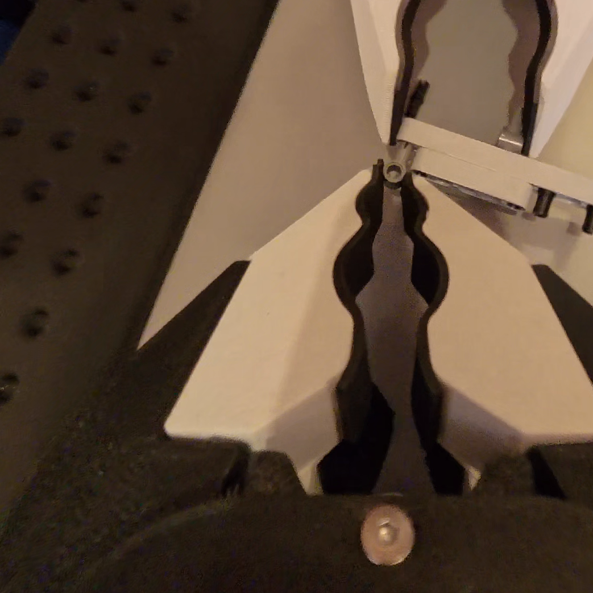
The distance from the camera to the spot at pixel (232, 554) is 2 inches.
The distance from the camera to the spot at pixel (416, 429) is 6 inches.
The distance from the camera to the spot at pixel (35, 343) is 7 inches.
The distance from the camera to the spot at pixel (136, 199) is 7 inches.
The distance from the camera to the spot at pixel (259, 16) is 7 inches.
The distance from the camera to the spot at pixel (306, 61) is 7 inches.
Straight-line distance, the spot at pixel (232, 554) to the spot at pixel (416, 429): 4 inches.
